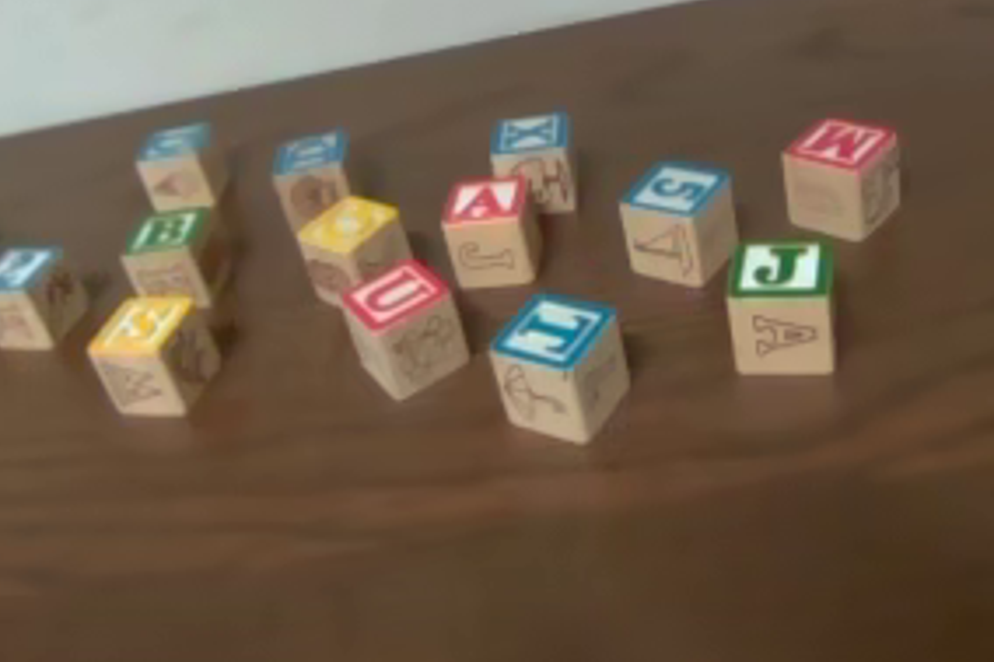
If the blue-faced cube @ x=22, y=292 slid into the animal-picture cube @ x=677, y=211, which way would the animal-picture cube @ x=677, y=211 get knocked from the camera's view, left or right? Right
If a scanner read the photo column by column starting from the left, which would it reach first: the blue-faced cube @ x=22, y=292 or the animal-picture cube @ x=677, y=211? The blue-faced cube
